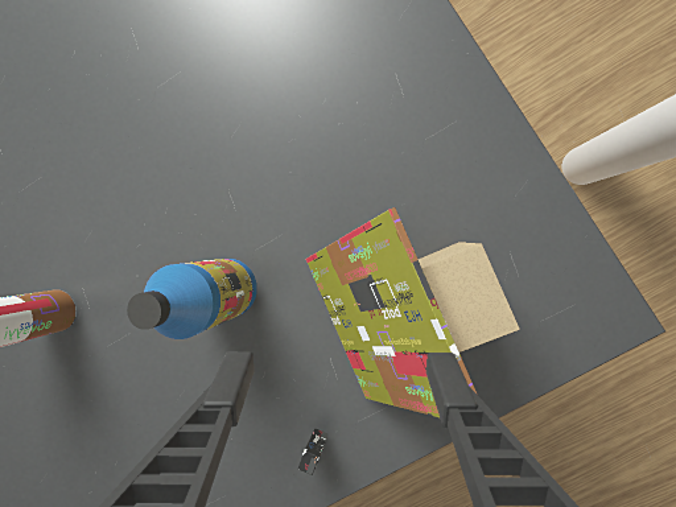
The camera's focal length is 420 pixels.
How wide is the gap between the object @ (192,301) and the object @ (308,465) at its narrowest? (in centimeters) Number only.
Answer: 16
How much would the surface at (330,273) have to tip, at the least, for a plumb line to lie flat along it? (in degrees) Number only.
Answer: 34
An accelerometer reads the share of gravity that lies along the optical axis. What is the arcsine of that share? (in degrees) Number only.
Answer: 81
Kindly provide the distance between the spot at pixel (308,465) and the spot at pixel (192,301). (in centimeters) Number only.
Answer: 21
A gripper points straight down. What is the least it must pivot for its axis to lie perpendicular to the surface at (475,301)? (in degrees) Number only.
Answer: 0
